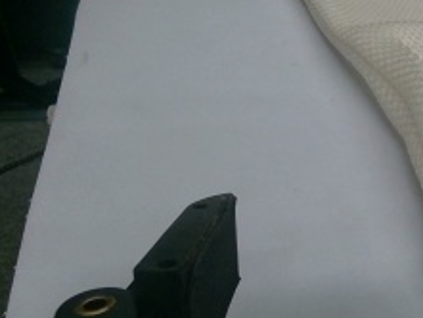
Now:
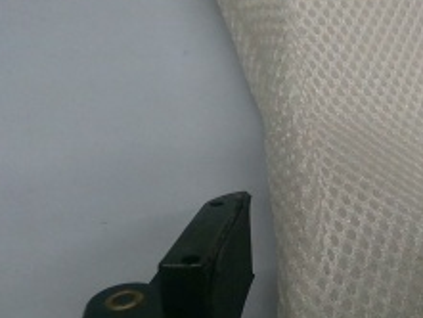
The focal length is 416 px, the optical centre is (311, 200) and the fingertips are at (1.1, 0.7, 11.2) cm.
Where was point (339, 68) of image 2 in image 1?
out of view
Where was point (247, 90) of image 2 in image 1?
[385, 124]
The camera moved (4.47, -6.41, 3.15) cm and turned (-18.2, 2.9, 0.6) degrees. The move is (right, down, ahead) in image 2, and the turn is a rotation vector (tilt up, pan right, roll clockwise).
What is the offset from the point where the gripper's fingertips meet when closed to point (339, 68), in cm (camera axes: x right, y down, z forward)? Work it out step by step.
Same point in image 1: out of view, so can't triangulate
Depth by eye: about 15.9 cm
Right of the camera = (x - centre x) * depth / focal length = (339 - 311) * 15.9 / 416 = 1.1 cm
Down from the camera = (y - centre y) * depth / focal length = (68 - 200) * 15.9 / 416 = -5.0 cm
Offset = (right, down, depth) - fingertips = (1.1, -5.0, 15.9) - (1.1, 0.7, 11.2) = (0.0, -5.7, 4.7) cm
Between the fingers? no
